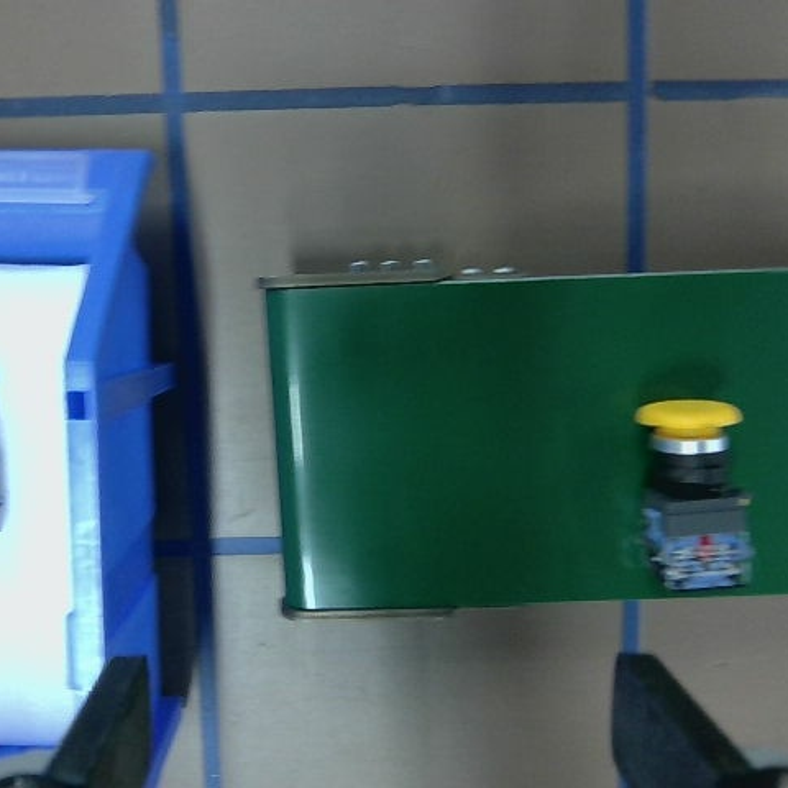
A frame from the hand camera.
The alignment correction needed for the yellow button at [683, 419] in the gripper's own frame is 14 centimetres right and 3 centimetres up.
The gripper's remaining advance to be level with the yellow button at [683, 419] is 18 centimetres.
